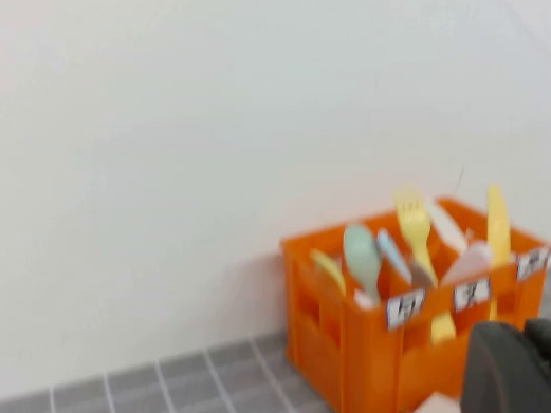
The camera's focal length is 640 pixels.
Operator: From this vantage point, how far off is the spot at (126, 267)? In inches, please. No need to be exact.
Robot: About 23 in from the camera.
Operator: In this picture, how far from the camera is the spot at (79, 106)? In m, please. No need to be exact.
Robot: Around 0.52 m.
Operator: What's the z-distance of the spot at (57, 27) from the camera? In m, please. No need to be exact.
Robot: Around 0.49 m.
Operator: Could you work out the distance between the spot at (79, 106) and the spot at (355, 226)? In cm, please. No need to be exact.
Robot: They're about 26 cm apart.
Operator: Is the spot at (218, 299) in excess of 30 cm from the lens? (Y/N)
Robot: Y
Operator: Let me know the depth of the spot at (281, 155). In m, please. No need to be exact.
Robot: About 0.61 m from the camera.
